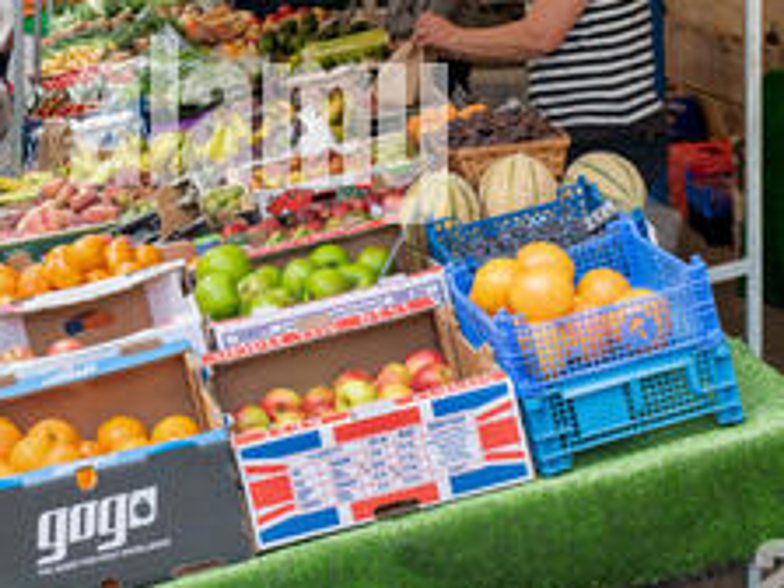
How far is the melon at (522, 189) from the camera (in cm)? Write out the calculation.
Edge pixels: (478, 200), (555, 176)
Real span ≈ 19.6 cm
Apparent span = sqrt((555 - 478)^2 + (200 - 176)^2) = 81 px
Focal length ≈ 1840 px
Depth = focal length * real span / apparent span = 1840 * 19.6 / 81 = 445.2 cm
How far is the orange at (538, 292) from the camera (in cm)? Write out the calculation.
Edge pixels: (509, 295), (574, 295)
Real span ≈ 11.8 cm
Apparent span = 574 - 509 = 65 px
Depth = focal length * real span / apparent span = 1840 * 11.8 / 65 = 334.0 cm
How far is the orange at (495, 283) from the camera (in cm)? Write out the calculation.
Edge pixels: (493, 258), (492, 316)
Real span ≈ 11.0 cm
Apparent span = sqrt((493 - 492)^2 + (316 - 258)^2) = 58 px
Depth = focal length * real span / apparent span = 1840 * 11.0 / 58 = 349.0 cm
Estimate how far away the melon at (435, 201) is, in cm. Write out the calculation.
Edge pixels: (400, 210), (480, 209)
Real span ≈ 19.3 cm
Apparent span = sqrt((480 - 400)^2 + (210 - 209)^2) = 80 px
Depth = focal length * real span / apparent span = 1840 * 19.3 / 80 = 443.9 cm
